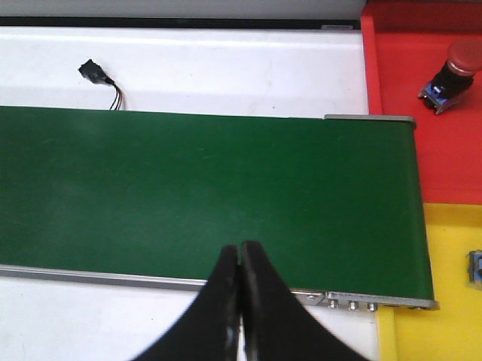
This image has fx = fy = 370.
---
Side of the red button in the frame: right.
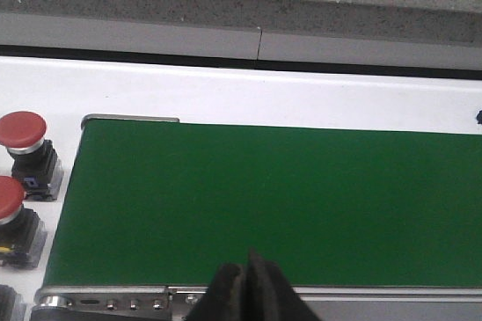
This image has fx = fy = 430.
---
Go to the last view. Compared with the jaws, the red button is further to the left in the image.
